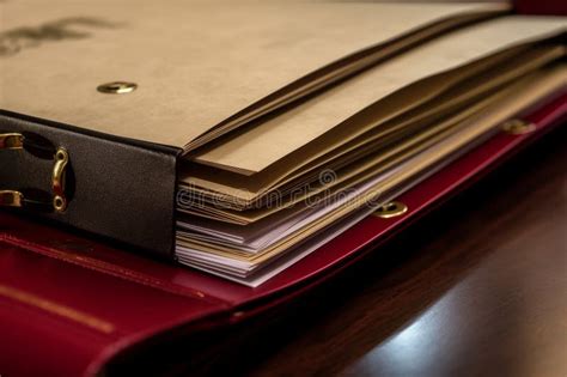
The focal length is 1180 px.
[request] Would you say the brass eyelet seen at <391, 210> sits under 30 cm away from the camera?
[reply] No
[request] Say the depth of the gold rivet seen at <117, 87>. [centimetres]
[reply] 39.9 cm
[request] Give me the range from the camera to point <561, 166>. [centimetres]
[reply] 46.0 cm
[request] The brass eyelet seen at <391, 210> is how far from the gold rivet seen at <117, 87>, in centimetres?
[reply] 10.1 cm
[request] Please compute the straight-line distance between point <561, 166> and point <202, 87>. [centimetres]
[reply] 15.4 cm
